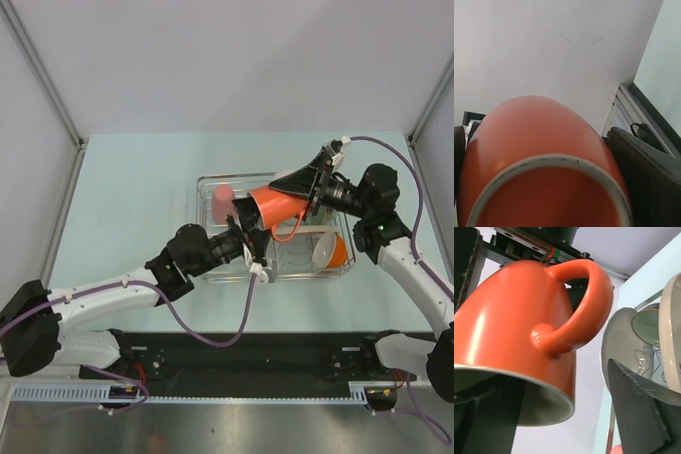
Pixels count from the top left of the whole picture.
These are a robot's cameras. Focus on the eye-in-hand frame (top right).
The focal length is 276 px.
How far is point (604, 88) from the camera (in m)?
0.885
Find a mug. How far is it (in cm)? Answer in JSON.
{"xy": [545, 159], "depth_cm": 9.0}
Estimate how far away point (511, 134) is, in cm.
11.0
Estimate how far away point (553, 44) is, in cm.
80.8
